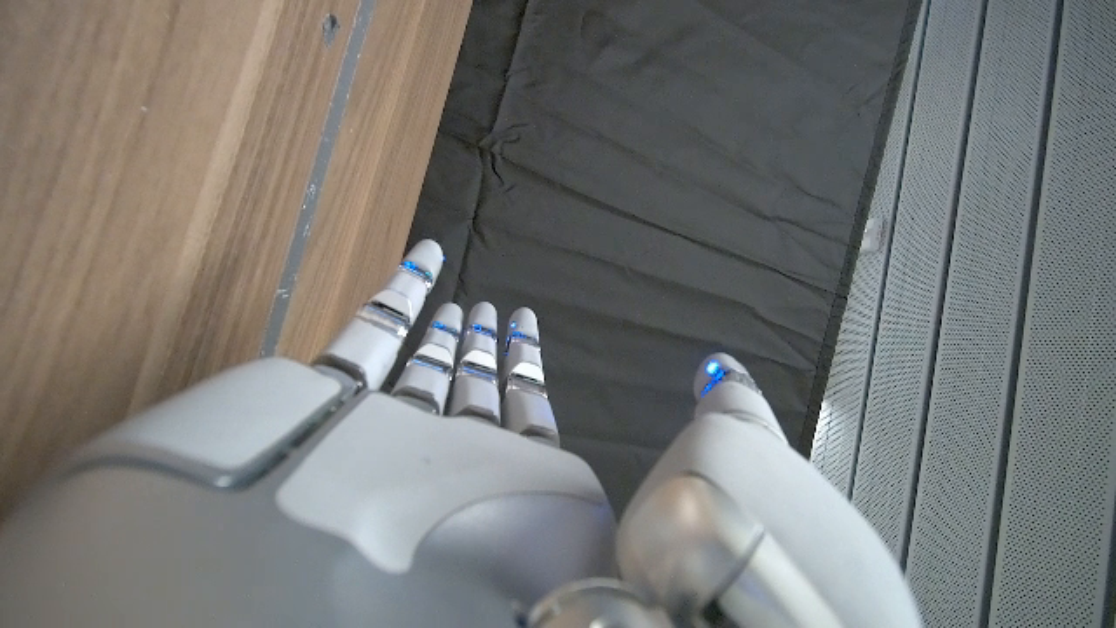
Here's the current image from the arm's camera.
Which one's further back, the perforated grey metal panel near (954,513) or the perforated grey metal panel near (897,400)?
perforated grey metal panel near (897,400)
